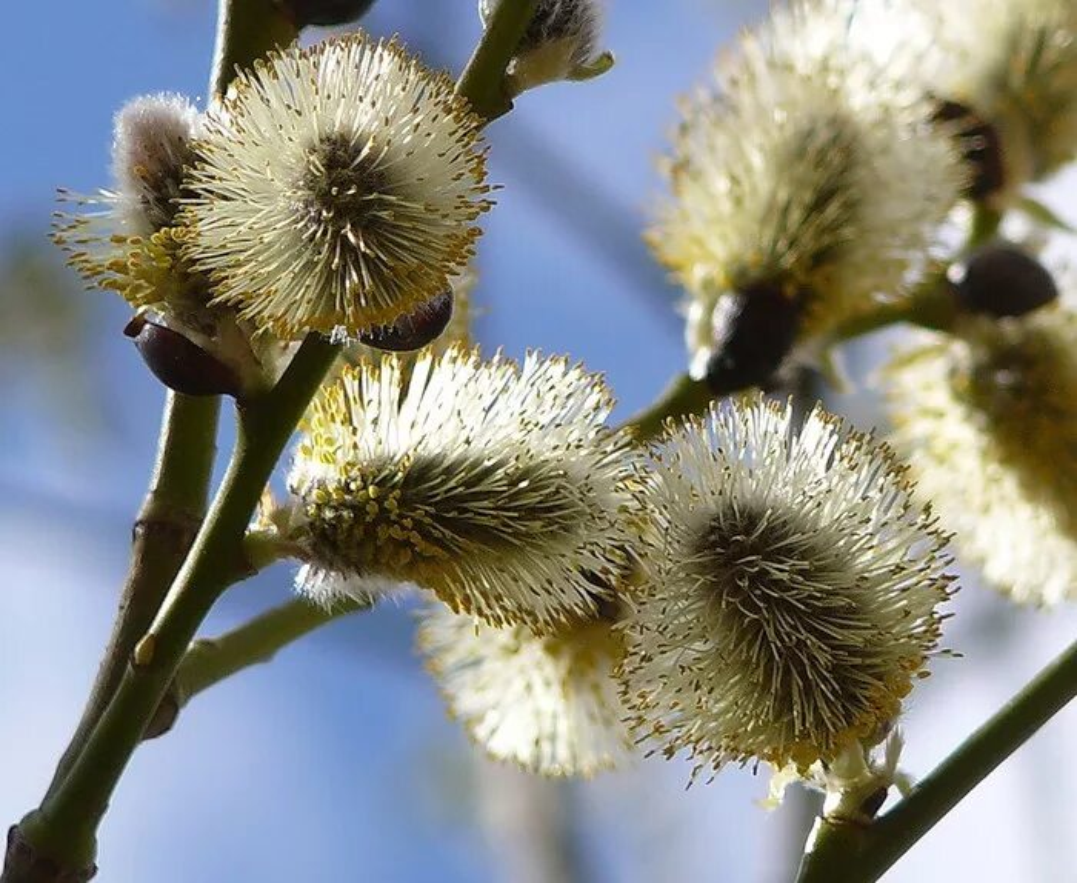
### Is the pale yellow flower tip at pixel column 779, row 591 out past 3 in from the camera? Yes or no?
Yes.

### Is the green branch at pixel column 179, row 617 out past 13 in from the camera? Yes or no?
No.

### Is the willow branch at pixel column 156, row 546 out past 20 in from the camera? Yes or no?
No.

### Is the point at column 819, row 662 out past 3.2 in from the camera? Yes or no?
Yes.

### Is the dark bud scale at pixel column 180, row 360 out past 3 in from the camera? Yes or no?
Yes.

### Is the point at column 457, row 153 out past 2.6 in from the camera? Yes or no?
Yes.

